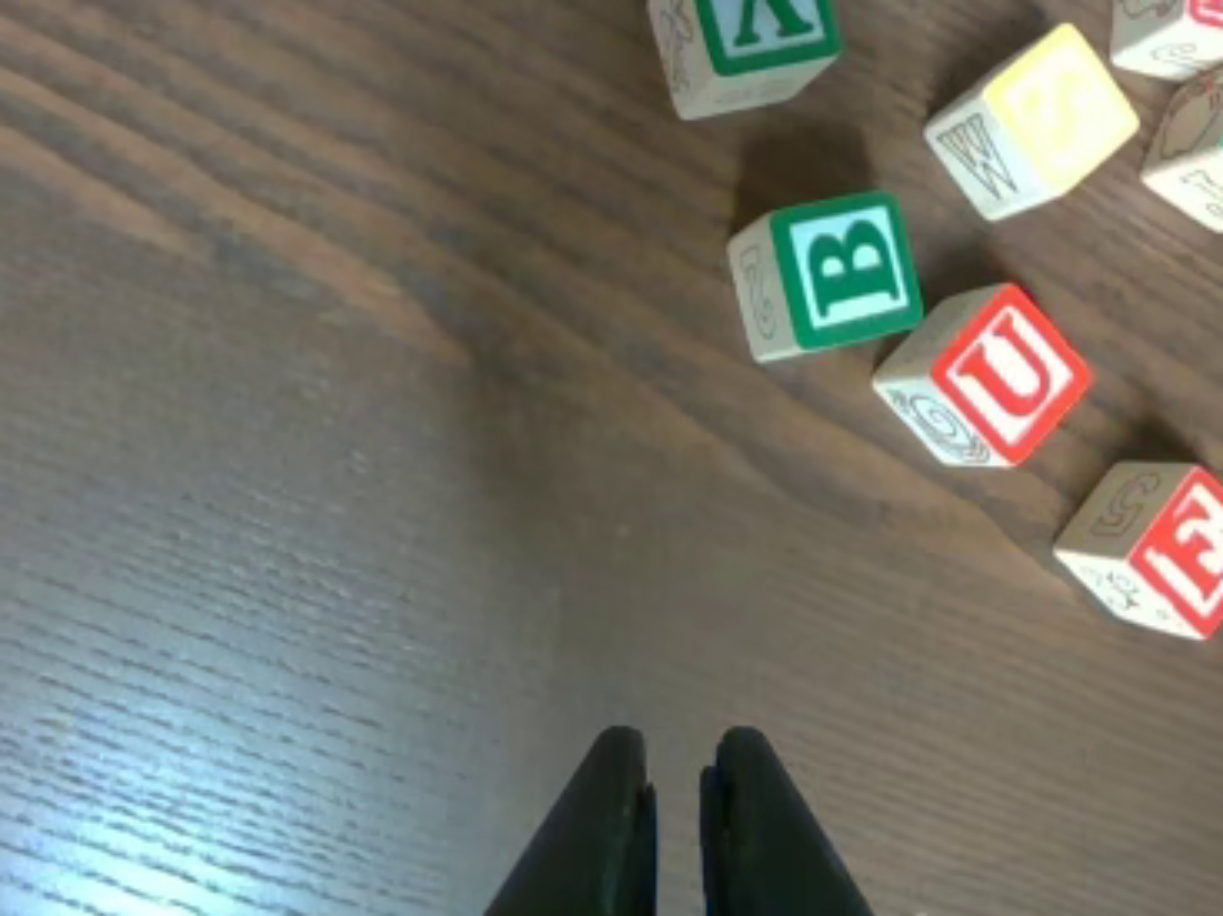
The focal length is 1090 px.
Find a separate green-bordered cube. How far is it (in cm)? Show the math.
Pixel: (828, 284)
Edge pixels: (736, 295), (909, 256)
Span in pixels = √((909 − 736)² + (295 − 256)²) = 177 px
True span ≈ 3.9 cm
Depth = focal length × true span ÷ span in pixels = 1090 × 3.9 ÷ 177 = 24.0 cm
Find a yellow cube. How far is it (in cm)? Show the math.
Pixel: (1041, 121)
Edge pixels: (994, 74), (1074, 181)
Span in pixels = √((1074 − 994)² + (181 − 74)²) = 134 px
True span ≈ 3.0 cm
Depth = focal length × true span ÷ span in pixels = 1090 × 3.0 ÷ 134 = 24.4 cm
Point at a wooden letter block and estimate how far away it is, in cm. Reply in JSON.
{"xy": [744, 21], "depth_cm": 22.7}
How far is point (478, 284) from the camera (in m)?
0.24
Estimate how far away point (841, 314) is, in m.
0.23
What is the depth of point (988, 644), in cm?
26.7
